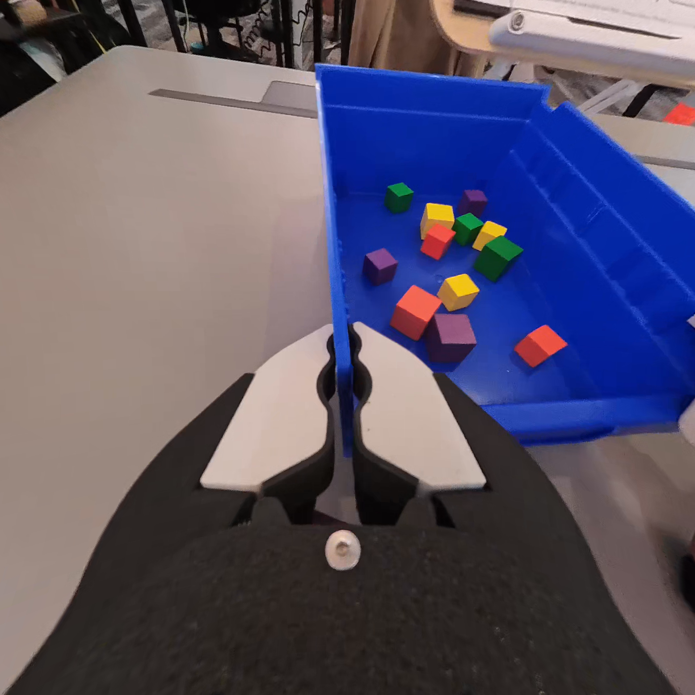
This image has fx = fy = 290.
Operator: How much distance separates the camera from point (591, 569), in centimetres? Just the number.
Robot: 5.0
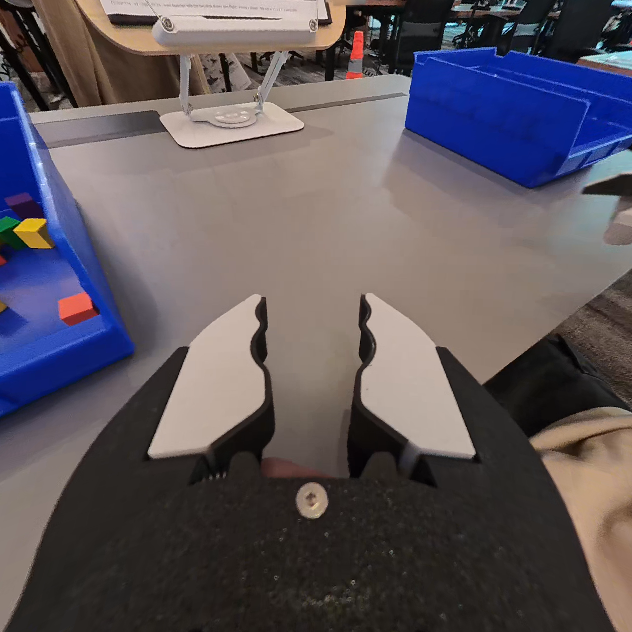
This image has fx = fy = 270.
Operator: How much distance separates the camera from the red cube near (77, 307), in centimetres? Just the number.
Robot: 19.1
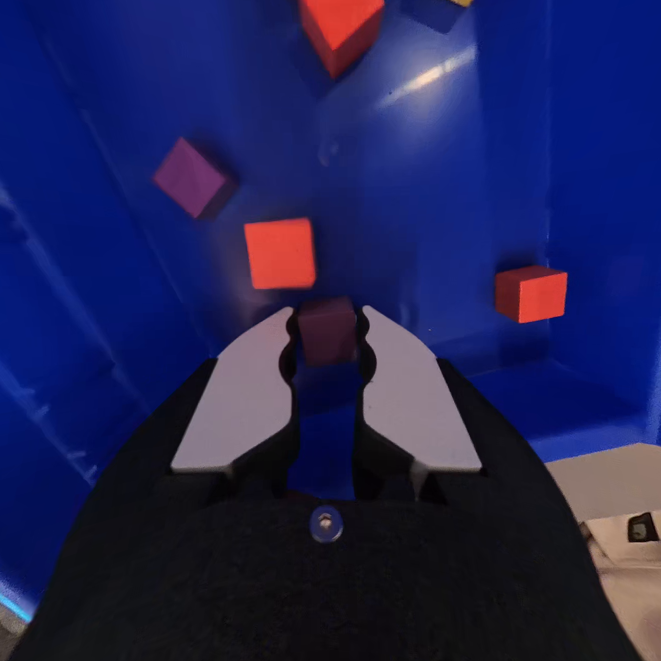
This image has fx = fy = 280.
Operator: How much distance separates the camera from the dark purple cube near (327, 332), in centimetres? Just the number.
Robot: 12.1
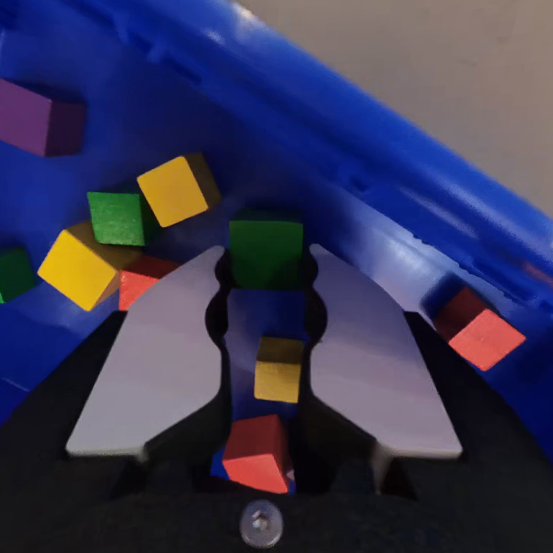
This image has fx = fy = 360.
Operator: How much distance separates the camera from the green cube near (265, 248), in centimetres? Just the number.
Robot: 12.2
